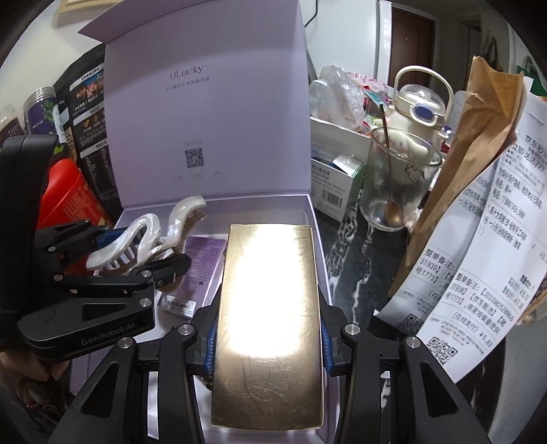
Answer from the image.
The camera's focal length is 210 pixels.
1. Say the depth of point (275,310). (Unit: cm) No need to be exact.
8 centimeters.
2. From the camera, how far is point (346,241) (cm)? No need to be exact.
23 centimeters.
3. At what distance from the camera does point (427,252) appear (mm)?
109 millimeters.
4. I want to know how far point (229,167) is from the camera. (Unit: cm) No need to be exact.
19 centimeters.
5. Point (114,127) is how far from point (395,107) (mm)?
370 millimeters.
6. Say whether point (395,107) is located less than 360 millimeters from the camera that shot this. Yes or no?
Yes.
